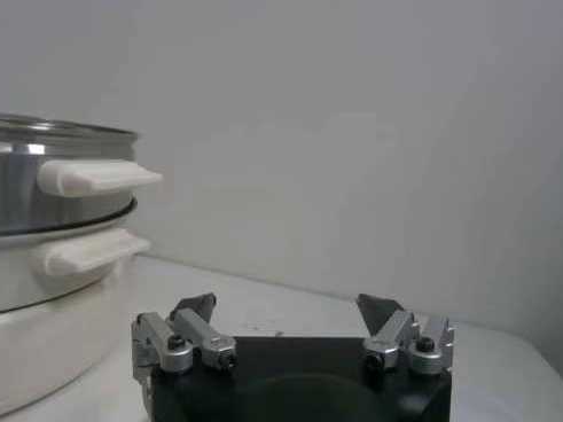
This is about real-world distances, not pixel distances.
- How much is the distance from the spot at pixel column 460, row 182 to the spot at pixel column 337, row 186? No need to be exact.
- 17cm
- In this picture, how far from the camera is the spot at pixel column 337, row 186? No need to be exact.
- 57cm
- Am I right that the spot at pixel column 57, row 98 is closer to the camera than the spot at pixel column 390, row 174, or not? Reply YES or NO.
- NO
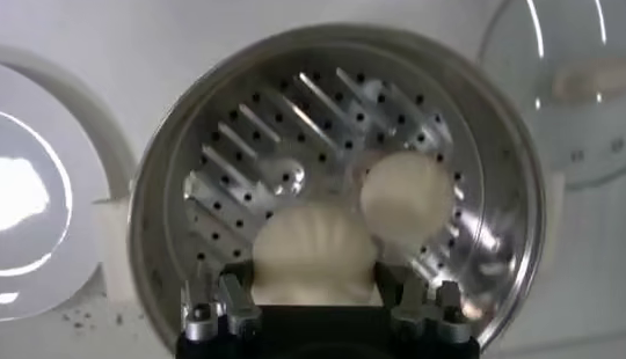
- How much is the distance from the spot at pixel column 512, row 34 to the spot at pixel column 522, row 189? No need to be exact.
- 27cm
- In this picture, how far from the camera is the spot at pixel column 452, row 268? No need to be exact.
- 36cm
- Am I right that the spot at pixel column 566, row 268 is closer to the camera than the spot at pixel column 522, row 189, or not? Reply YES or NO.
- NO
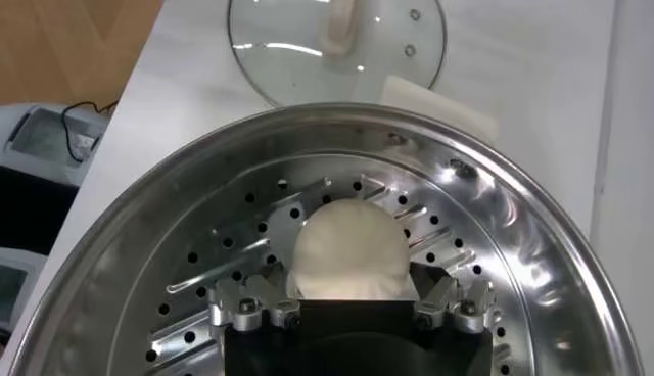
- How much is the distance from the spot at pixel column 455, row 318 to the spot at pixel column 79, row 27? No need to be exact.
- 156cm
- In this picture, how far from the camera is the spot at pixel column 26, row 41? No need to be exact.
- 116cm
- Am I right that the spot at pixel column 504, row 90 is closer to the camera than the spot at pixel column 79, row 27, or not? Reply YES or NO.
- YES
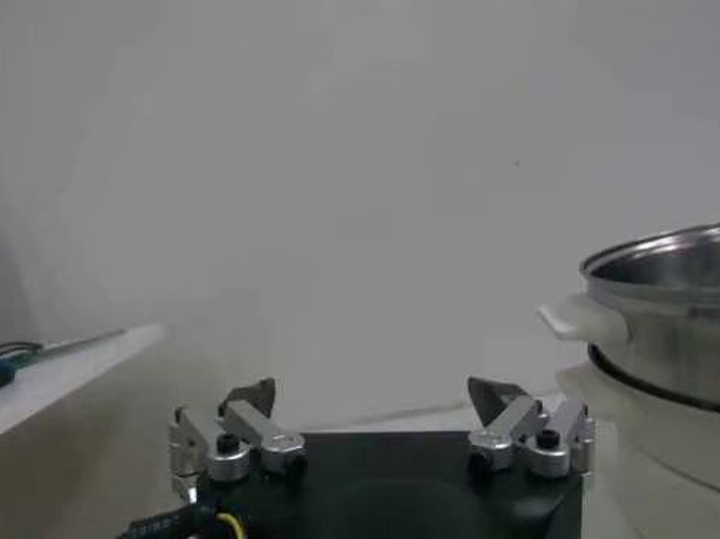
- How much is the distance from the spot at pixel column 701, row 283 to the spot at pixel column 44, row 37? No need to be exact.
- 90cm
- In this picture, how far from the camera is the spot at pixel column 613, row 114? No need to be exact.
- 64cm
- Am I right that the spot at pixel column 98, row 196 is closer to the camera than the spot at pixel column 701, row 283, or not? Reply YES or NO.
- NO
